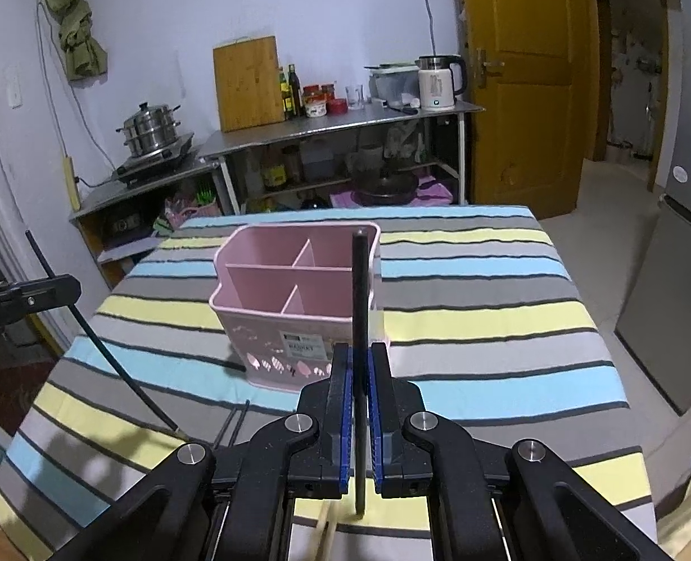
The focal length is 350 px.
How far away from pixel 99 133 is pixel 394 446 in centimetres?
196.7

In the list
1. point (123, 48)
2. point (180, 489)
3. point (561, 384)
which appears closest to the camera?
point (180, 489)

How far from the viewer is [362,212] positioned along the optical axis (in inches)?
25.36

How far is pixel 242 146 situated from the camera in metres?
1.17

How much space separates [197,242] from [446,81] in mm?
1124

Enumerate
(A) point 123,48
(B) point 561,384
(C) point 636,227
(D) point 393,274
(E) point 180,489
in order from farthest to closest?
1. (C) point 636,227
2. (A) point 123,48
3. (D) point 393,274
4. (B) point 561,384
5. (E) point 180,489

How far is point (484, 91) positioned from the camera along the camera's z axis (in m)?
1.31

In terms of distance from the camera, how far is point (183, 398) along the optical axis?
33.8cm

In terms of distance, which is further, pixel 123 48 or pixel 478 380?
pixel 123 48

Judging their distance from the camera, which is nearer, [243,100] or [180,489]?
[180,489]

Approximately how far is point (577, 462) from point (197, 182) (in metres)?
1.43

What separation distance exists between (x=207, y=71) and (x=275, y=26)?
388mm

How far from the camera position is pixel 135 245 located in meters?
1.32

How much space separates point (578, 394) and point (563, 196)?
1.96 meters

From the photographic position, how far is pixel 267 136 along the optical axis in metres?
1.25

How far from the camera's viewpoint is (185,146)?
1287mm

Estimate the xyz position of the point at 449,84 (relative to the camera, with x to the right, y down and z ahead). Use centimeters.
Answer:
(41.2, -78.0, 117.7)

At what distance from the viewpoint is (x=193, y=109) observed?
1.43 m

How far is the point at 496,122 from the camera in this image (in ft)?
4.59

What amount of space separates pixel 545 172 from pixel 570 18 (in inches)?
36.12

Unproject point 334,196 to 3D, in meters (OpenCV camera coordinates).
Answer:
(-0.052, -0.403, 1.625)

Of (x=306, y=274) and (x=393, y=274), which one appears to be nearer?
(x=306, y=274)

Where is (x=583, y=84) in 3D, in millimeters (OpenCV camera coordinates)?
(1302, -1068, 1335)
